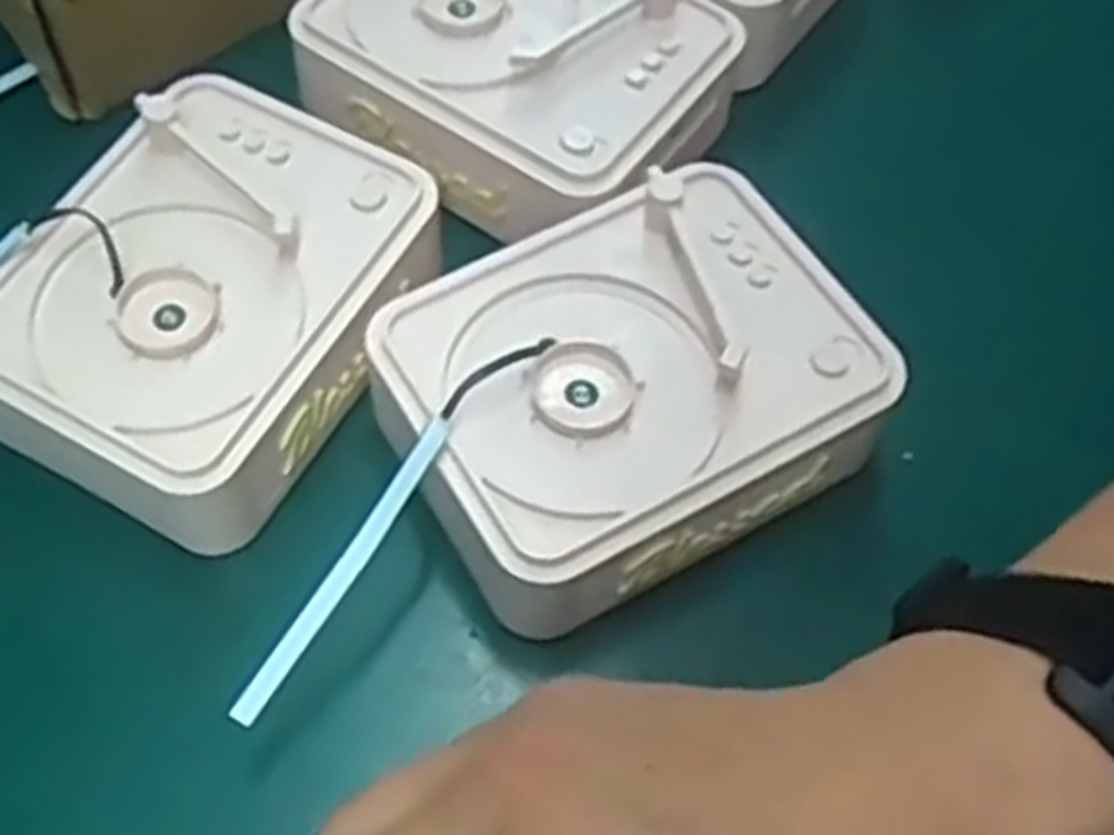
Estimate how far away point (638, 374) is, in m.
0.329
